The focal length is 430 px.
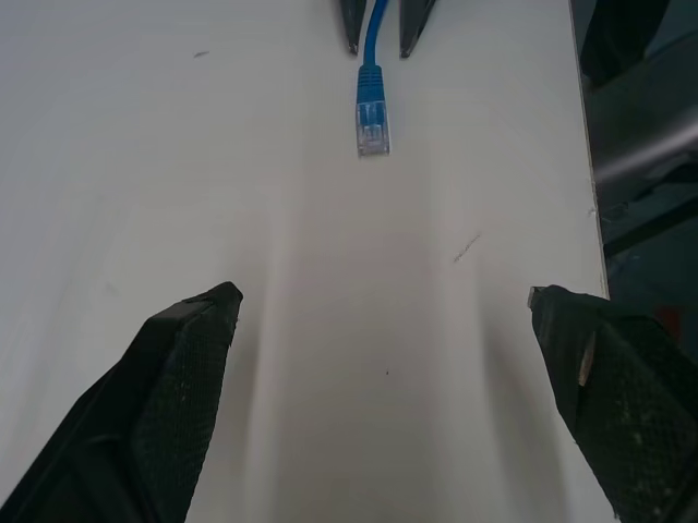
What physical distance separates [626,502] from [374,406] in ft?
0.232

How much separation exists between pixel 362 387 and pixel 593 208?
0.324ft

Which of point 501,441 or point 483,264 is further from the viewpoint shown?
point 483,264

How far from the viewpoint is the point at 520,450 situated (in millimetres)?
118

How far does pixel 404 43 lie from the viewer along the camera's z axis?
0.178 metres

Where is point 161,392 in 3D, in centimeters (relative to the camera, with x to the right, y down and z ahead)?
(-2.8, 2.0, 6.5)

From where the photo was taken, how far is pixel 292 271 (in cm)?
15.0

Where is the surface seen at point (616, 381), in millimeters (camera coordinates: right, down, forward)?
(44, 20, 69)

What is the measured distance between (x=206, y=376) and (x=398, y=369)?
2.65 inches

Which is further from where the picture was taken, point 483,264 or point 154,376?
point 483,264

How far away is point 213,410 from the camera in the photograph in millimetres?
84

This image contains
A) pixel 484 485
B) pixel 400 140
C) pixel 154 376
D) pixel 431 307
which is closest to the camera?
pixel 154 376

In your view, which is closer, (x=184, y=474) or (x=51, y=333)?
(x=184, y=474)

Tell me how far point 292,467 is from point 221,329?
5.5cm

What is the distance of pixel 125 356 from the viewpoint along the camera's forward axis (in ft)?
0.222

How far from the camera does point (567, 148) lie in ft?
0.512

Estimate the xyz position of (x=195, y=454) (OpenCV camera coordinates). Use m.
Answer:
(-0.027, 0.034, 0.074)

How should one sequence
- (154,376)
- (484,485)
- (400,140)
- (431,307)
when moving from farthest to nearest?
(400,140), (431,307), (484,485), (154,376)

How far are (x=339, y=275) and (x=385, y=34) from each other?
0.113 m

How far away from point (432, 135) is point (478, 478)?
0.389 ft

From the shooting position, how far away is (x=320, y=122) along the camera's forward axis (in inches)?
6.81

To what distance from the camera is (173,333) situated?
0.073 m

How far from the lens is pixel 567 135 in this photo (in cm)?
15.9
